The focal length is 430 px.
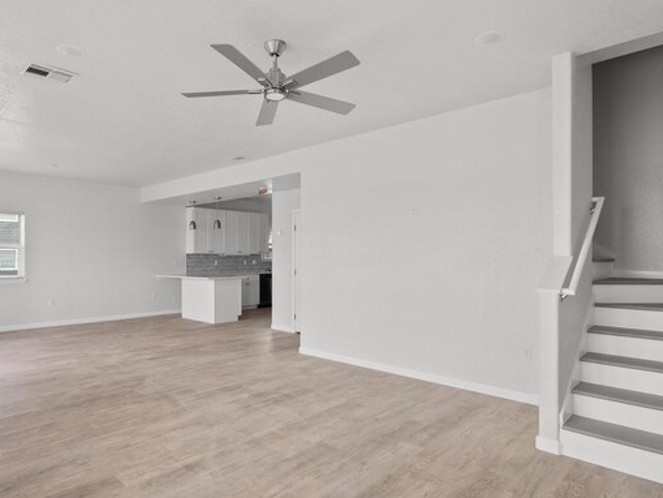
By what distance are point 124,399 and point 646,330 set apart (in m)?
4.45

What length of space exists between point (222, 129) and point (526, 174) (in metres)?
3.32

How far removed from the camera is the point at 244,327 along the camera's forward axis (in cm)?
790

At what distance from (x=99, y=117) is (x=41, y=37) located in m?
1.82

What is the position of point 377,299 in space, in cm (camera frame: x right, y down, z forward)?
(52, 59, 514)

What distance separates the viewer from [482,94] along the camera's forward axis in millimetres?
4162

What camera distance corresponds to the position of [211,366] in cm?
513

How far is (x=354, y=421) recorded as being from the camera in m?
3.51

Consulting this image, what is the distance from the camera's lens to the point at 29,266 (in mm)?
7618

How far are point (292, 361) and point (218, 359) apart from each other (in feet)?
3.22

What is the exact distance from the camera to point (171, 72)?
351cm

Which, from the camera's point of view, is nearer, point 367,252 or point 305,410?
point 305,410

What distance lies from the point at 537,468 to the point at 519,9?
2.84 meters

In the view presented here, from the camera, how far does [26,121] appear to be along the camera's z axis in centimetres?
470

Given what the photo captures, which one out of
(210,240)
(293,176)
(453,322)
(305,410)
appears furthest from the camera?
(210,240)

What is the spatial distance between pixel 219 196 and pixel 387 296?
484 cm

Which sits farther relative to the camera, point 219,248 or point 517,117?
point 219,248

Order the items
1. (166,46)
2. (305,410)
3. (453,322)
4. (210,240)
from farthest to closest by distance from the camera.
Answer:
(210,240), (453,322), (305,410), (166,46)

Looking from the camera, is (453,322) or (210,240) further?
(210,240)

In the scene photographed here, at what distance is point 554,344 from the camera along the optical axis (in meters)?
3.09

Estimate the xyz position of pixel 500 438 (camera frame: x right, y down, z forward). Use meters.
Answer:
(1.23, 1.39, 3.27)

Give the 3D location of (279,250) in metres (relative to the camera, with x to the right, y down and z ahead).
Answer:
(-0.96, 0.04, 7.81)

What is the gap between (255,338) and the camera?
6.94 metres
